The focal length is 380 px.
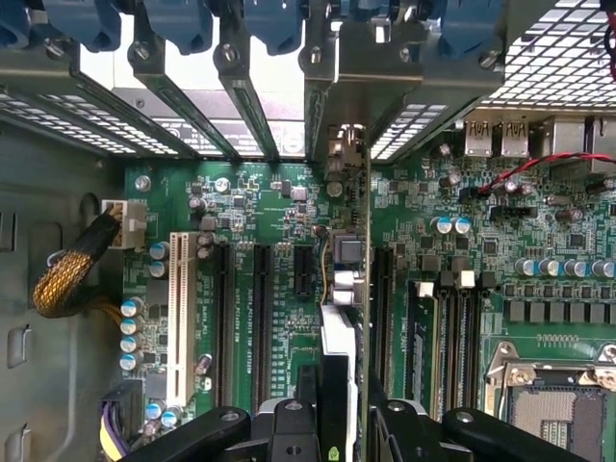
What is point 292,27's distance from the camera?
7.9cm

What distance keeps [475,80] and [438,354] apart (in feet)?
0.494

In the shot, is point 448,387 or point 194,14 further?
point 448,387

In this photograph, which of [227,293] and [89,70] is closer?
[89,70]

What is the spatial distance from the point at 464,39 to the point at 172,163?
0.518ft

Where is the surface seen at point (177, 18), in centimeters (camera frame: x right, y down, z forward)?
(-2.6, -4.4, 7.7)

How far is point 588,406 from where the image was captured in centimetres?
19.8

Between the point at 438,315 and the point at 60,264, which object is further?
the point at 438,315

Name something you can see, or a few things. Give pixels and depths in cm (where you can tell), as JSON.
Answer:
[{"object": "green motherboard", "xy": [279, 192], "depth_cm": 19.9}, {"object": "blue clips", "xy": [183, 25], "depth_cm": 7.8}, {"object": "gpu", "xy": [338, 332]}]

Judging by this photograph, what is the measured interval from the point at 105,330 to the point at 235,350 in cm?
6.7

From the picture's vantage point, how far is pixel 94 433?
18.5 centimetres

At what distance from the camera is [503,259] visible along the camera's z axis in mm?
199

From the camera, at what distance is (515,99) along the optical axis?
155mm

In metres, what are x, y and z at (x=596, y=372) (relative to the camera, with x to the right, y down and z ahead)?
(0.151, 0.072, 0.196)

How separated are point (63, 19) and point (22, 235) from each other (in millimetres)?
95

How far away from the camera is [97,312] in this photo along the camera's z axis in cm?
18.7

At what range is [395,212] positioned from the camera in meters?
0.199

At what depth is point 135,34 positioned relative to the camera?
88 millimetres
